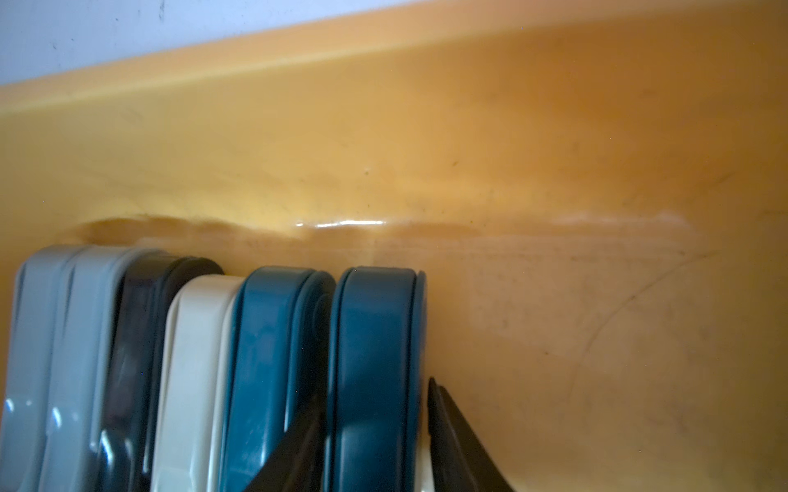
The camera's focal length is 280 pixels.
Question: Left/right offset of the outermost teal bar seen at (x=374, y=362) with respect to the end effector? Tell me briefly.
Answer: 0.4 cm to the left, roughly.

Question: In the wrist-mounted camera's picture, how far above or below the tool's aim does the outermost teal bar seen at (x=374, y=362) appear? Answer in a sentence.
Answer: Go 2.2 cm up.

Question: Depth of the outermost teal bar seen at (x=374, y=362) from the viewer? Tell me briefly.
Answer: About 8.3 cm from the camera.

